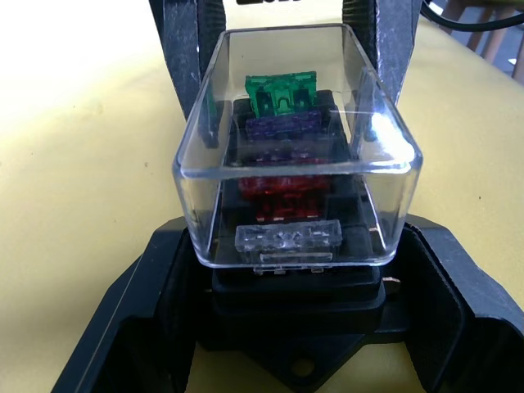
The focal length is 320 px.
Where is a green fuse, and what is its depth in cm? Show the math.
Position in the image: (288, 93)
Edges: (250, 97), (315, 92)
Size in the image = √((315 − 250)² + (97 − 92)²) = 65 px
Real size ≈ 1.8 cm
Distance = focal length × real size / size in the image = 320 × 1.8 / 65 = 8.9 cm
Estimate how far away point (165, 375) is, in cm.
6.1
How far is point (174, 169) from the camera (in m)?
0.054
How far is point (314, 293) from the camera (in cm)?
6.3
